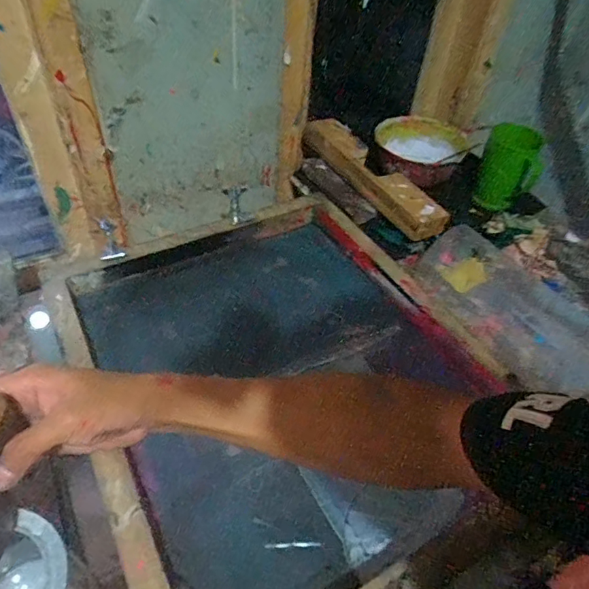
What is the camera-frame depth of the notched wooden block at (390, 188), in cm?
84.6
